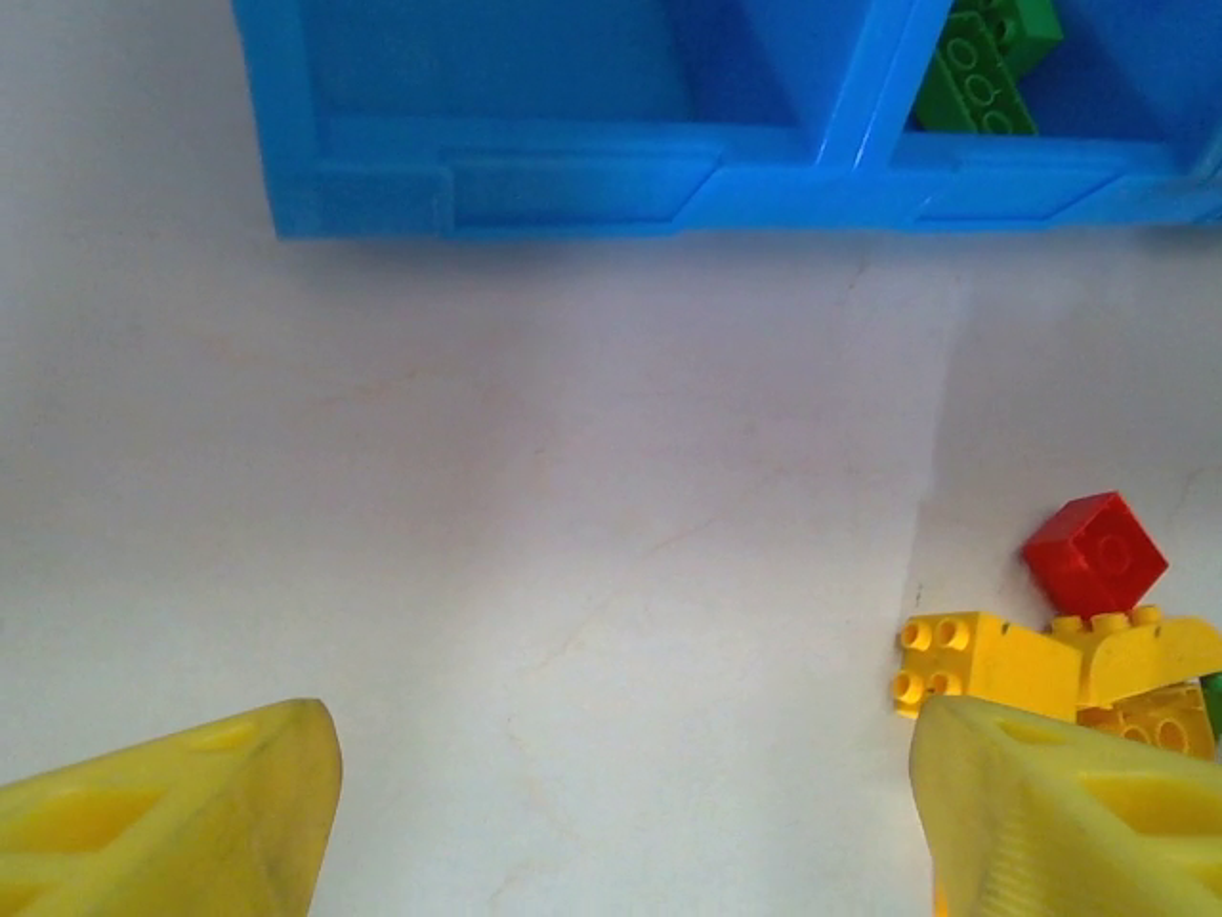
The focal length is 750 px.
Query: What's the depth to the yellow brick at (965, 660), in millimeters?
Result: approximately 215 mm
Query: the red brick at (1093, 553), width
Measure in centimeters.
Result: approximately 4 cm
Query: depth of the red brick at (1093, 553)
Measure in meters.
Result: approximately 0.25 m
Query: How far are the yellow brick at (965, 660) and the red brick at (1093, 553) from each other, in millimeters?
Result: approximately 72 mm
